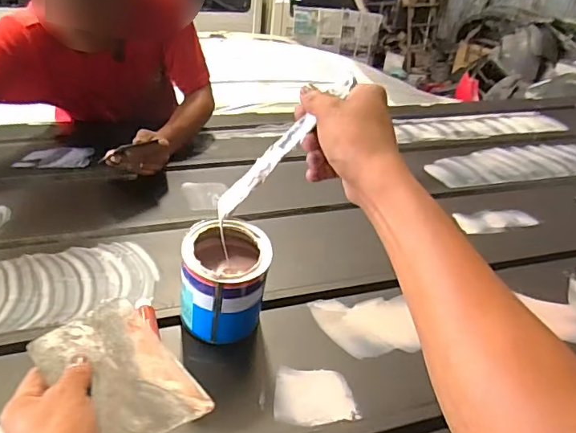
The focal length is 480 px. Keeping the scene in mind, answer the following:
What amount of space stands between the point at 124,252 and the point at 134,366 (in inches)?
14.25

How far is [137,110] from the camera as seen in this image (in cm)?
121.0

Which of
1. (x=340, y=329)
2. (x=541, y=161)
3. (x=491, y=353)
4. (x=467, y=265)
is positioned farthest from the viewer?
(x=541, y=161)

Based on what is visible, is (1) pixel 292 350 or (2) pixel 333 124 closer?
(2) pixel 333 124

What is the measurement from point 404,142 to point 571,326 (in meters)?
0.693

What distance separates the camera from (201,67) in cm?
115.5

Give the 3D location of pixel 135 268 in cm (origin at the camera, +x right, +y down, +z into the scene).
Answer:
(-22.6, 7.7, 69.7)

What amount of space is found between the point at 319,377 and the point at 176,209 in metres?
0.410

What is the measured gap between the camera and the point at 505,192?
1050mm

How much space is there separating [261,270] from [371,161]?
0.797 ft

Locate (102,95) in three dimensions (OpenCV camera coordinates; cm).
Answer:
(-43.0, -27.8, 108.4)

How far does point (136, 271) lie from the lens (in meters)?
0.693

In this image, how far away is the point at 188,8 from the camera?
41.32 inches

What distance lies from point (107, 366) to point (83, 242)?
0.396 meters

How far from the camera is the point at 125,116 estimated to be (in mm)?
1217

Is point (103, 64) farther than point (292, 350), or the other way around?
point (103, 64)

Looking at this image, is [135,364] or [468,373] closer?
[468,373]

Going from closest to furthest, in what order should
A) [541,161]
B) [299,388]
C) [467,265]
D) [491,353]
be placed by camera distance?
[491,353]
[467,265]
[299,388]
[541,161]

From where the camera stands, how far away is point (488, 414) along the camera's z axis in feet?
0.889

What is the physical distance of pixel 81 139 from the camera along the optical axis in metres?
1.196

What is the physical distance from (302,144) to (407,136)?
3.034 feet

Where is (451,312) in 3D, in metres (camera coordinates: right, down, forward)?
(0.099, 0.059, 0.302)

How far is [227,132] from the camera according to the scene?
1206 millimetres
